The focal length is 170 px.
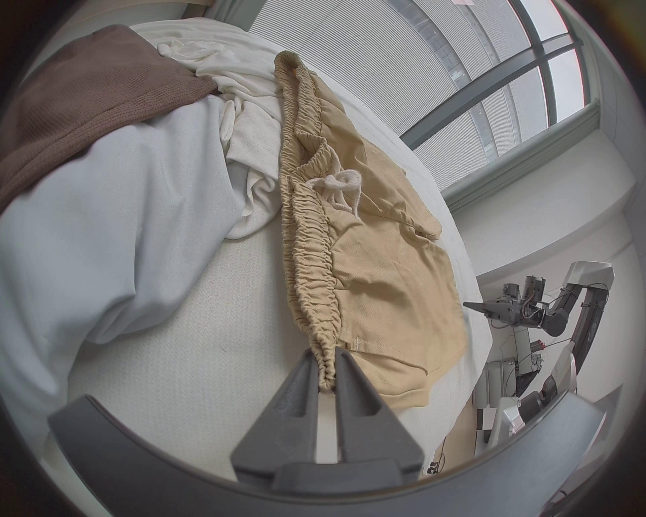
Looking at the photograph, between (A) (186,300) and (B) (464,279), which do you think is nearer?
(A) (186,300)

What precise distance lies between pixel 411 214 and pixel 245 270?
11.37 inches

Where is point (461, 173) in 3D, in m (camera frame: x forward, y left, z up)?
(1.323, -1.369, 0.838)

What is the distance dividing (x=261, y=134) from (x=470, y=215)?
7.368ft

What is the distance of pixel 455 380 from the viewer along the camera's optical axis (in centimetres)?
23.7

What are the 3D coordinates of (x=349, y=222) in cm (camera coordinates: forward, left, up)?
(13.7, -2.2, 2.9)

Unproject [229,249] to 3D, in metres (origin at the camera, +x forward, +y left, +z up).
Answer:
(0.109, 0.062, 0.006)

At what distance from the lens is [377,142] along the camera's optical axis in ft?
1.451

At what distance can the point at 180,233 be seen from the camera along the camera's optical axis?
75 millimetres

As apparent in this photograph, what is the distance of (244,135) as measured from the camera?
0.354 feet

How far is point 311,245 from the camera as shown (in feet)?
0.361

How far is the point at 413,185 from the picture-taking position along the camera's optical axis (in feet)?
1.604

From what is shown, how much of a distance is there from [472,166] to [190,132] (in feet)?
6.821

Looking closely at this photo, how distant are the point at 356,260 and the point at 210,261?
3.90 inches

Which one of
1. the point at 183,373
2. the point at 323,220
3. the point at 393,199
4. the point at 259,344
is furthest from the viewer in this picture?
the point at 393,199

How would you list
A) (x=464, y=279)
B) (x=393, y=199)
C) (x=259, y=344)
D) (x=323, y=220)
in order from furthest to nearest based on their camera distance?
(x=464, y=279), (x=393, y=199), (x=323, y=220), (x=259, y=344)

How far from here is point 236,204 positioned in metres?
0.105

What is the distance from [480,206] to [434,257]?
6.425 ft

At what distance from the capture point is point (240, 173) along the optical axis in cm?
11.3

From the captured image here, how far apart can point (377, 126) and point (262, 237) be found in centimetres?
74.7

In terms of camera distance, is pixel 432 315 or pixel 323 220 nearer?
pixel 323 220

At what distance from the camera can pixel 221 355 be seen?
7.9 centimetres

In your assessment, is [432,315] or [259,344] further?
[432,315]
